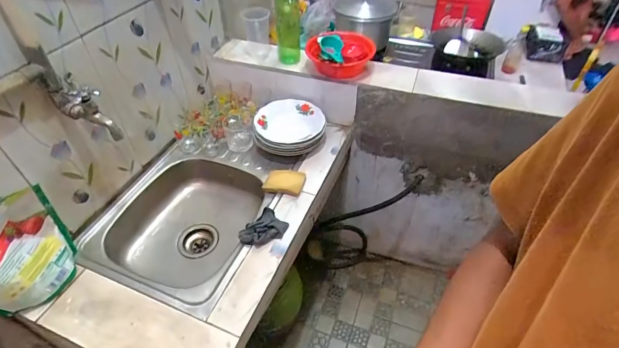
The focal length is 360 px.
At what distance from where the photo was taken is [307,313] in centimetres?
142.1

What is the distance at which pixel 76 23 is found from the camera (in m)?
0.731

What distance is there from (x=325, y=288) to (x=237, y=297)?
31.65 inches

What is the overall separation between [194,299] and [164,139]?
510 millimetres

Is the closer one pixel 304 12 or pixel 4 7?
pixel 4 7

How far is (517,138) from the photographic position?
3.435 ft

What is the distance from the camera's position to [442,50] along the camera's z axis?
1.562 m

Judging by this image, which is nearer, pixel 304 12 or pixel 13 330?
pixel 13 330

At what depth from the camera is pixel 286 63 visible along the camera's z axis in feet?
3.762

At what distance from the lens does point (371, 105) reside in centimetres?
112.8

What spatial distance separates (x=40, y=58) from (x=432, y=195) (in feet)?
3.848

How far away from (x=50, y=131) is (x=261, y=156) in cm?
51.2

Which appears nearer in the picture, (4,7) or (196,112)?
(4,7)

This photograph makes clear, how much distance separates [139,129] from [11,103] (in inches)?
13.76

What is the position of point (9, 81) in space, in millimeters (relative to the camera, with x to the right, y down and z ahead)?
(-527, -162, 637)

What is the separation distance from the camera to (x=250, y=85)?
1.165m

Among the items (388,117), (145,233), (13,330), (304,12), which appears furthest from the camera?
(304,12)

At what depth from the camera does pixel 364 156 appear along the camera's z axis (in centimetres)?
124.3

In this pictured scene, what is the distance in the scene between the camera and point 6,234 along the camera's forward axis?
67.7 cm

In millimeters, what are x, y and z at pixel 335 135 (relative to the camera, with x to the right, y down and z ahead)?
(84, -122, 1163)

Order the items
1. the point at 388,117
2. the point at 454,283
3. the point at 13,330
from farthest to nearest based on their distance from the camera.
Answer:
the point at 388,117, the point at 13,330, the point at 454,283

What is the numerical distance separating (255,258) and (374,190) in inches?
28.89

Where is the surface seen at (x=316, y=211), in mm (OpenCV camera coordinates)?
(21, 105, 1014)
